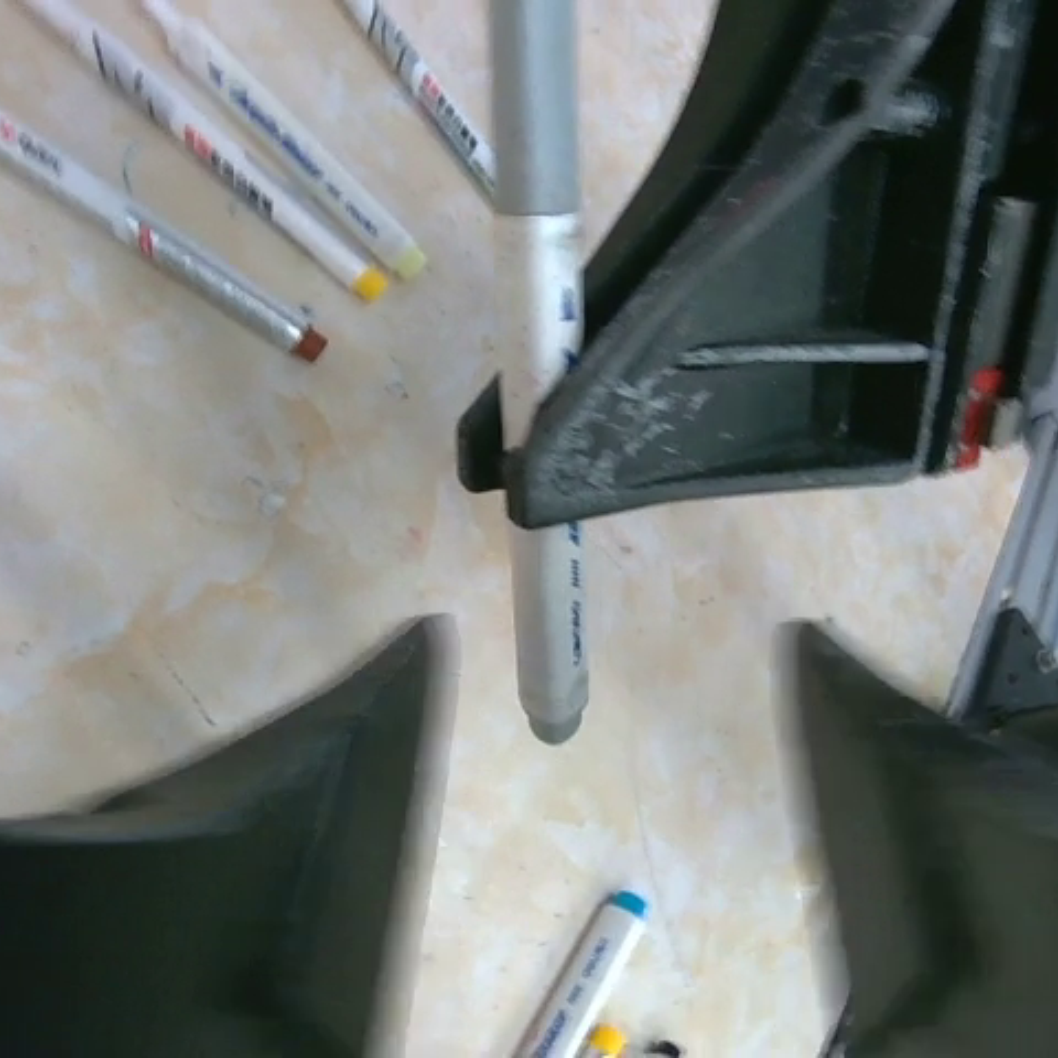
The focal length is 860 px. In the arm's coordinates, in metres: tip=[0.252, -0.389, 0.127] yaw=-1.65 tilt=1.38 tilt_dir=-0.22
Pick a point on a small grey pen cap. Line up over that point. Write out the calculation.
Small grey pen cap: pixel (534, 31)
Where the gripper would land: (597, 649)
Offset right in the picture ~ -0.052 m
Offset up in the picture ~ 0.060 m
Picture right, in the arm's axes = (cos(yaw), sin(yaw)) = (cos(-1.65), sin(-1.65)) = (-0.079, -0.997)
Picture up, in the arm's axes = (-sin(yaw), cos(yaw)) = (0.997, -0.079)
Move = offset right * picture right + offset up * picture up = -0.052 * (-0.079, -0.997) + 0.060 * (0.997, -0.079) = (0.064, 0.047) m
Goal = tip + move = (0.252, -0.389) + (0.064, 0.047) = (0.316, -0.342) m
Distance to move = sqrt(0.064**2 + 0.047**2) = 0.079 m
Lined up to begin with (within 0.02 m)? 0.079 >= 0.02, so no
